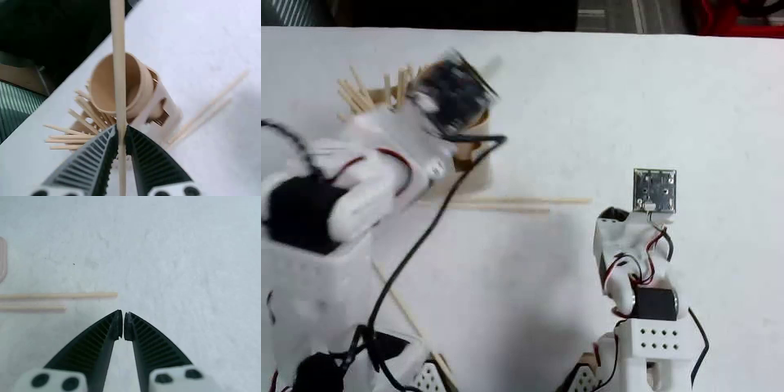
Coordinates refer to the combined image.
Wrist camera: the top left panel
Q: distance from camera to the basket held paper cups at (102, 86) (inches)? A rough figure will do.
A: The depth is 10 inches.
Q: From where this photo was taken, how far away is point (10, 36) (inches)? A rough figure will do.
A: Its depth is about 20 inches.
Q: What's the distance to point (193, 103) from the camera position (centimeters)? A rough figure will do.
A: Approximately 34 centimeters.
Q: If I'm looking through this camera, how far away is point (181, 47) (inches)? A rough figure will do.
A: Estimated at 15 inches.
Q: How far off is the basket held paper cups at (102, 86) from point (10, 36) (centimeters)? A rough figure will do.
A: 43 centimeters
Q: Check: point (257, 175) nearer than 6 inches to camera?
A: no
